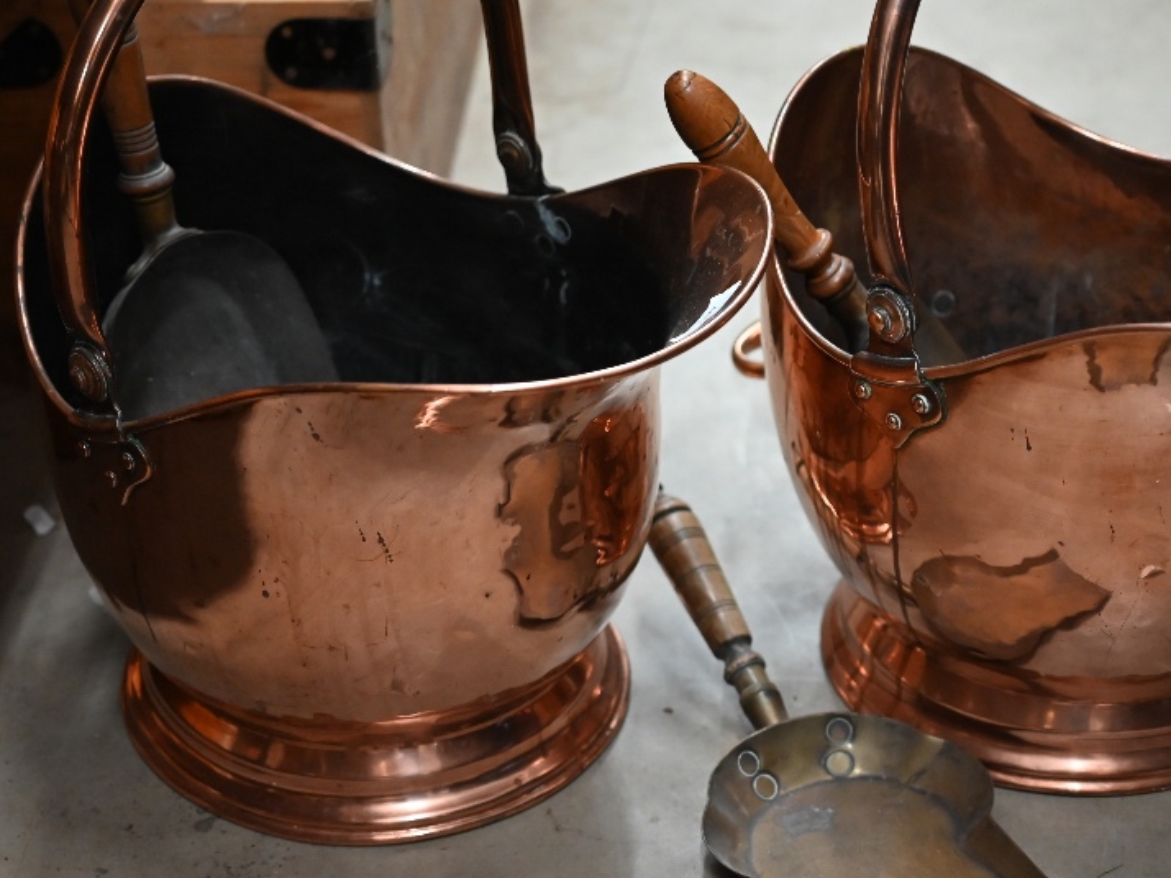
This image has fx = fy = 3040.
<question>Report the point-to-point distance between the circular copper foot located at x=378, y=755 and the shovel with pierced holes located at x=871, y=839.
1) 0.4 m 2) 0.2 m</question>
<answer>2) 0.2 m</answer>
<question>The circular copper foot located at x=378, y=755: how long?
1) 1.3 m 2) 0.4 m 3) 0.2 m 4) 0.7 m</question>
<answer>3) 0.2 m</answer>
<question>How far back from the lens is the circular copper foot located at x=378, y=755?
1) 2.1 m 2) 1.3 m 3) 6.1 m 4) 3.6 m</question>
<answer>2) 1.3 m</answer>
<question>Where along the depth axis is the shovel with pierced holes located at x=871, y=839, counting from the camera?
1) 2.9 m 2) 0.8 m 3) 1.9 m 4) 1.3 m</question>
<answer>4) 1.3 m</answer>
